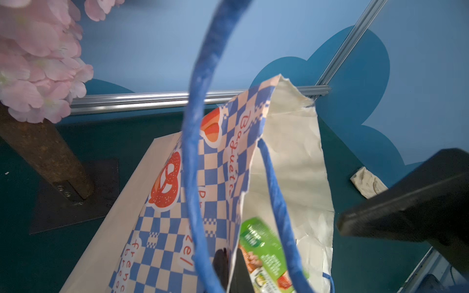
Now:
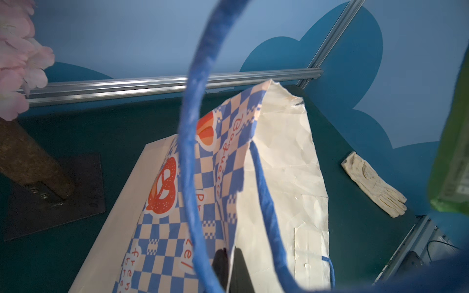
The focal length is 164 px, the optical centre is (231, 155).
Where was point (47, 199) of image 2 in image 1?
[70, 198]
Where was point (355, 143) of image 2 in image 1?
[365, 158]
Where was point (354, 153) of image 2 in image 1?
[364, 168]
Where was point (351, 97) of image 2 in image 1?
[360, 113]
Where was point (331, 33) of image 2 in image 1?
[338, 53]
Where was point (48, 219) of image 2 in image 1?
[68, 216]
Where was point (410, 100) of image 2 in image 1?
[421, 117]
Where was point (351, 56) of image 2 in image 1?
[358, 74]
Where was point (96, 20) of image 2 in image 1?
[126, 43]
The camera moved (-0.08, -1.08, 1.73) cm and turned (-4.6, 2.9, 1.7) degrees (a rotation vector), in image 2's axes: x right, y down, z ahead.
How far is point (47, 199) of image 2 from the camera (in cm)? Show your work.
In image 1: (70, 198)
Lens distortion: small
Corrected for the turn = (70, 198) rotated by (4.6, -2.9, -1.7) degrees = (57, 191)
Disparity in x = 57 - 47 = 10 px
Pixels from centre = 57 - 231 = -174 px
Depth = (focal length * move right - pixels from centre * move ahead) / disparity = (164 * (-0.08) - (-174) * 1.73) / 10 = (-13.12 - (-301.02)) / 10 = 287.9 / 10 = 28.8 cm
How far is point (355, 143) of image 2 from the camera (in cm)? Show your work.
In image 1: (365, 158)
Lens distortion: small
Corrected for the turn = (365, 158) rotated by (4.6, -2.9, -1.7) degrees = (352, 141)
Disparity in x = 352 - 355 = -3 px, too small to triangulate
Depth by eye ~ 69.9 cm
